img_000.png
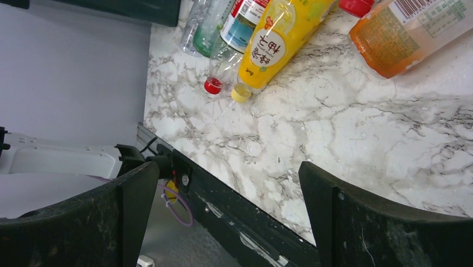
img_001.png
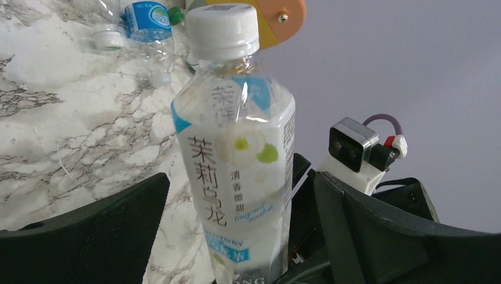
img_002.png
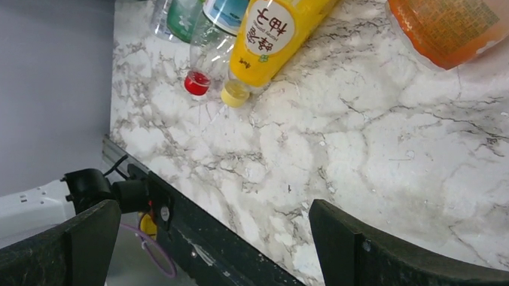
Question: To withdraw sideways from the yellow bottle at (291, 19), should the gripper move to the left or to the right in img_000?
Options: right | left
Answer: left

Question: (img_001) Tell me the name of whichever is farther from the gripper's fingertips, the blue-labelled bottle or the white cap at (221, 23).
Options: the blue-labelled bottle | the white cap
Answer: the white cap

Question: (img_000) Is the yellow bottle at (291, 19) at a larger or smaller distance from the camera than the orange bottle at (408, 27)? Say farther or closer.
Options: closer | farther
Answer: farther

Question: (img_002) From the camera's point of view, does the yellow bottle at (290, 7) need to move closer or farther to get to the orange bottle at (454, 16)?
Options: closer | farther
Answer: closer

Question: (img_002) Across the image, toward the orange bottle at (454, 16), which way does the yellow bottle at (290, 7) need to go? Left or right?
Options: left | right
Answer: right

